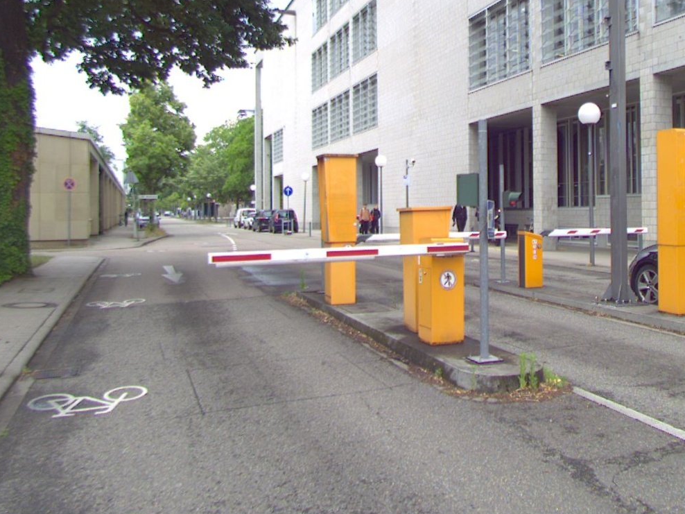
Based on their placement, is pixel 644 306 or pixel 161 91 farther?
pixel 161 91

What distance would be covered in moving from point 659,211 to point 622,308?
51.7 inches

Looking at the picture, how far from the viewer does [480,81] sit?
26951 millimetres

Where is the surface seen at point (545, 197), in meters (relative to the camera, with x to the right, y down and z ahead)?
(6.72, -1.86, 22.08)

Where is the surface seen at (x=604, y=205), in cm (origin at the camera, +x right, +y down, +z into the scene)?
(909, -168, 2292)

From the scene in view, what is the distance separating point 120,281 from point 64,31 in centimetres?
838

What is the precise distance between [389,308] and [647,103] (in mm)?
11606

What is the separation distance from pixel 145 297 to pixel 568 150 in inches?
723

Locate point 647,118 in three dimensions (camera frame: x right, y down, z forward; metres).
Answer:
(7.99, -3.45, 17.07)

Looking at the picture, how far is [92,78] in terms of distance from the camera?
2190 cm

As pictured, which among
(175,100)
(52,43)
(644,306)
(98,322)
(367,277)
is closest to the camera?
(644,306)

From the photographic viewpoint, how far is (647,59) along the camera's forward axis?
16.9 metres

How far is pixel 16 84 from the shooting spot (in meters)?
15.7

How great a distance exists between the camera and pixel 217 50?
20.2m

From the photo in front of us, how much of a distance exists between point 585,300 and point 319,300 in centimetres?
384

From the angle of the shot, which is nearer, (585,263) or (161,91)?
(585,263)

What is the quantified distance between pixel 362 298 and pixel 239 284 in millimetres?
4408

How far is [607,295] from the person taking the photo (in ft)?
30.6

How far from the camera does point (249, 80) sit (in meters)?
78.1

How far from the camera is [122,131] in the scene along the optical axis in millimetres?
48600

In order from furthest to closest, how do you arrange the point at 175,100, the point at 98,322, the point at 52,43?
the point at 175,100, the point at 52,43, the point at 98,322

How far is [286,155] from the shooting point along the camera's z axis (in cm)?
6183

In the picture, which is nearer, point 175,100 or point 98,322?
point 98,322
